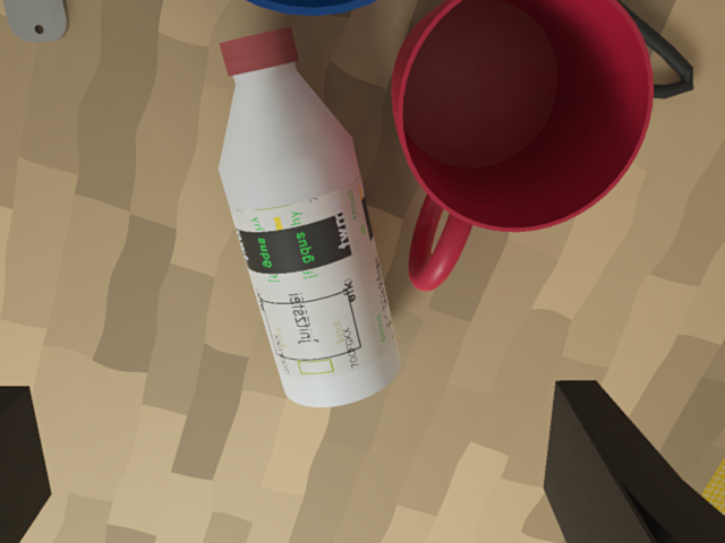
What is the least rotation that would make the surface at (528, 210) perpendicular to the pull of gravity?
89 deg
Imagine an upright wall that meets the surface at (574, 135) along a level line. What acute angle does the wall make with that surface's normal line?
88 deg
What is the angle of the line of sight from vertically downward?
21 deg
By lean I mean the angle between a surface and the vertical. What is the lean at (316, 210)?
70 deg
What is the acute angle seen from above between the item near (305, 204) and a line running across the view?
78 deg
